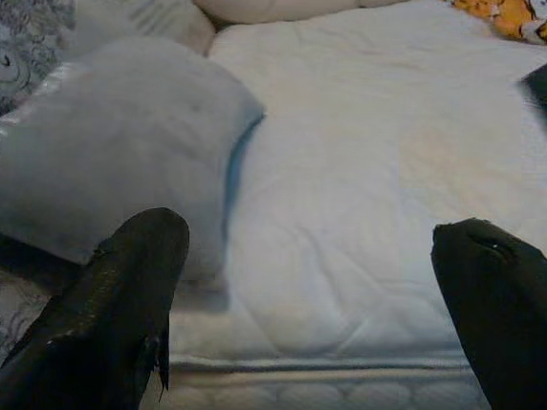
**How far away from the viewer does the grey pillow at (104, 145) sit?**
348 mm

**How far into the scene is the surface at (379, 240), counting from the camera?**
412 mm

**If you stretched a string from the grey pillow at (104, 145) straight to the surface at (425, 212), how long would it be?**
335 mm

**what is distance of the surface at (425, 212) to the camera**
432 mm

**Compute the depth of the surface at (468, 158) in camera coordinates.**
506 mm

